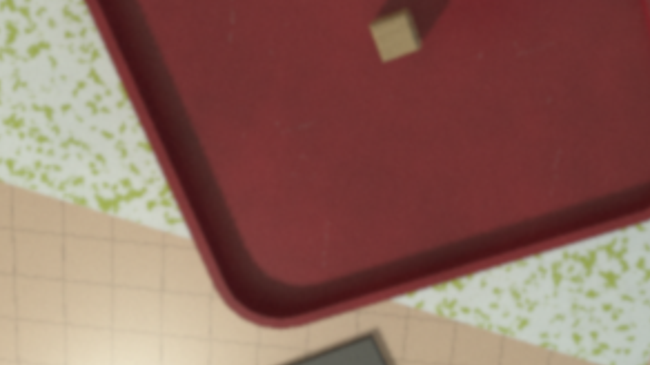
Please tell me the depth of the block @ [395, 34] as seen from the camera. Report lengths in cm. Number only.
41.5

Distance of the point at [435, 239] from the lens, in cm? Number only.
47.1

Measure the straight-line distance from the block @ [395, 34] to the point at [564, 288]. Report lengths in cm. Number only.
18.5

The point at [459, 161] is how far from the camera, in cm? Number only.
45.3

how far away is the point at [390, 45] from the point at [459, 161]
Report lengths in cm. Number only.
8.1

